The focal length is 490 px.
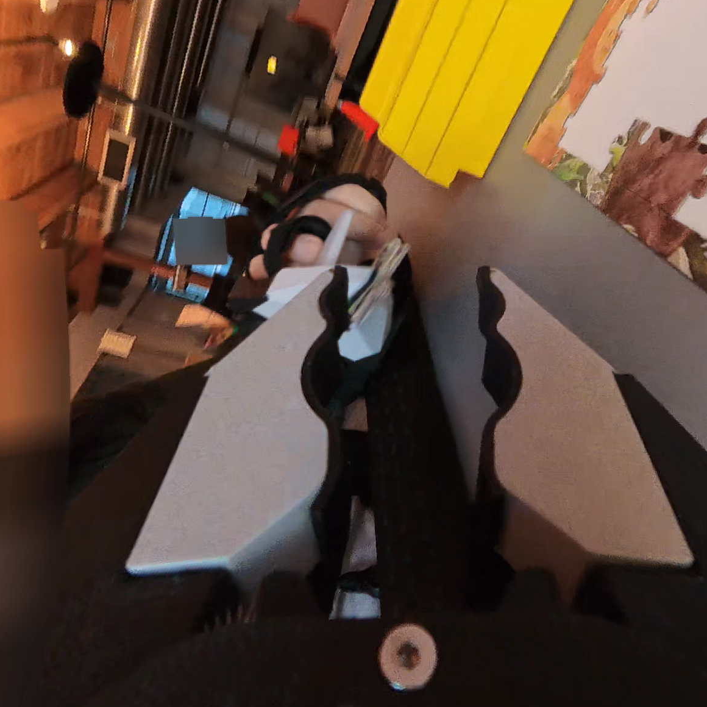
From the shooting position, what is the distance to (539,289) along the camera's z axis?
28.3 cm

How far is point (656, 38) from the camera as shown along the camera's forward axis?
235mm

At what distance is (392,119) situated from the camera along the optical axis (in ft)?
1.21

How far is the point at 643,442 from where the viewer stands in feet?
0.25

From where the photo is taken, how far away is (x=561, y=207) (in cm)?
28.1

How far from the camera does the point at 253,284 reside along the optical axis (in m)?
0.26

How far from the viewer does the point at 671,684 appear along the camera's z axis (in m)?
0.05

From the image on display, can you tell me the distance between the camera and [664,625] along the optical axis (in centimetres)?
5.5

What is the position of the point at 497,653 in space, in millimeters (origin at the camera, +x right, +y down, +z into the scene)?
(15, 30, 51)

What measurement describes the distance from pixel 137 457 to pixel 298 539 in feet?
0.10

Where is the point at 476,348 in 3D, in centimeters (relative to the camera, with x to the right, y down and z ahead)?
(8.9, -0.5, 33.8)

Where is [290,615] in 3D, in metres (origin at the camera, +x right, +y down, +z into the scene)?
(-0.007, 0.030, 0.061)

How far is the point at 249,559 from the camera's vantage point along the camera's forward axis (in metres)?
0.07
